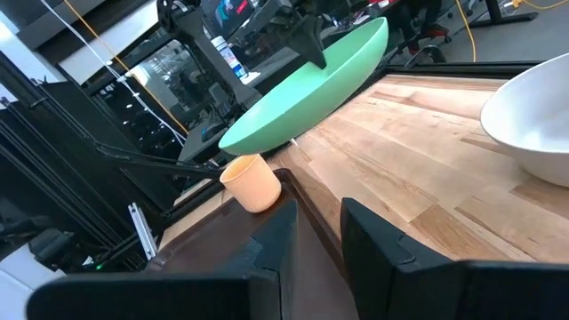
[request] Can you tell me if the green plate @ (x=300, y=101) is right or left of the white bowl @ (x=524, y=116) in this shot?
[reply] left
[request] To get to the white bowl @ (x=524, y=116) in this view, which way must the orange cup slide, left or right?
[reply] right
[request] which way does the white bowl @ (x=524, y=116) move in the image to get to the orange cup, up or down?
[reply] down
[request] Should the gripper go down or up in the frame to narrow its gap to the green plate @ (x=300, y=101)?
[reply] up
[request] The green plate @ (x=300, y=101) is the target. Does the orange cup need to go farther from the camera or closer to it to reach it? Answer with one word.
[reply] closer
